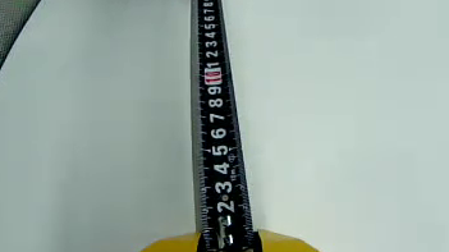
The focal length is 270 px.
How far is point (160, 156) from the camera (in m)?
0.154
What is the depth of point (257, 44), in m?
0.201
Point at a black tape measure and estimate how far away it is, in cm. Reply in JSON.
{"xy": [221, 177], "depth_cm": 12.5}
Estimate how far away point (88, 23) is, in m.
0.234
